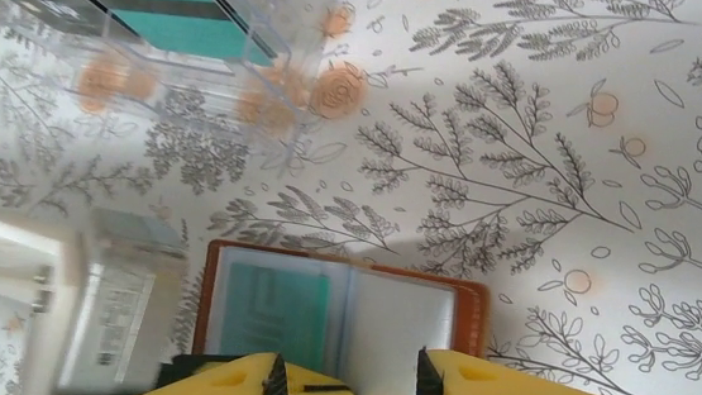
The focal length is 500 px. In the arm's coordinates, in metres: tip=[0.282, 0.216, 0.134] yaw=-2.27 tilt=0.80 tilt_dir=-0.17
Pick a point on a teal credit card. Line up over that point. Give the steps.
Teal credit card: at (276, 309)
Spot straight below the gripper: (483, 333)
Offset right in the image ≈ -0.092 m
Offset up in the image ≈ 0.010 m
Image right, in the arm's axes = (cos(yaw), sin(yaw)) = (cos(-2.27), sin(-2.27)) = (-0.644, -0.765)
Image up, in the arm's axes = (-sin(yaw), cos(yaw)) = (0.765, -0.644)
Move = offset right · image right + offset up · image up = -0.092 · (-0.644, -0.765) + 0.010 · (0.765, -0.644) = (0.067, 0.064) m
New position = tip + move = (0.282, 0.216) + (0.067, 0.064) = (0.349, 0.280) m
Length of the move = √(0.067² + 0.064²) = 0.093 m
Lined up to begin with (within 0.02 m)? 0.093 ≥ 0.02, so no
